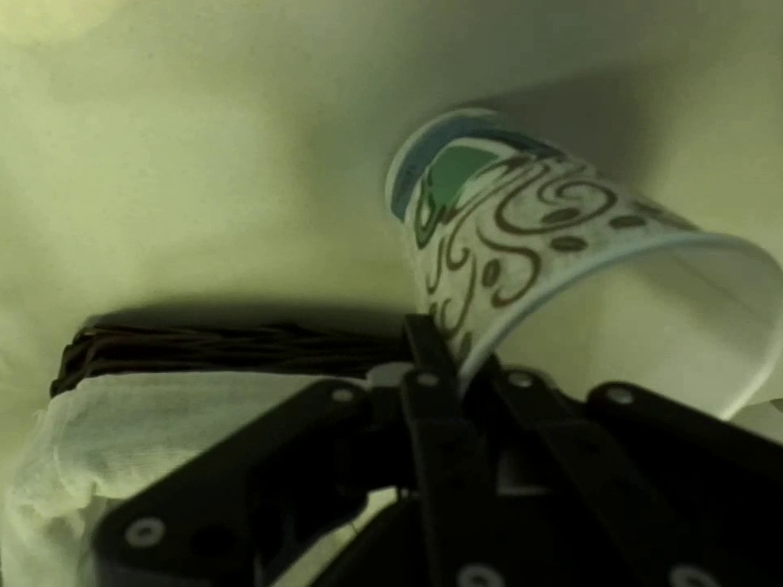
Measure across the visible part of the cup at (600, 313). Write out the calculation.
Physical size ≈ 12.6 cm
Opposite edges: (388, 205), (754, 392)
Size in the image = √((754 - 388)² + (392 - 205)²) = 411 px
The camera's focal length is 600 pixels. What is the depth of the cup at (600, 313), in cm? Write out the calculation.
Depth = focal length × physical size / size in the image = 600 × 12.6 / 411 = 18.4 cm
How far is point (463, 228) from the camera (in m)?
0.165
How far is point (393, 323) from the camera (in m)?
0.281
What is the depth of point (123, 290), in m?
0.244
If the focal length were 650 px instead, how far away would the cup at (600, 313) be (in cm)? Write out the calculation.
Depth = focal length × physical size / size in the image = 650 × 12.6 / 411 = 19.9 cm
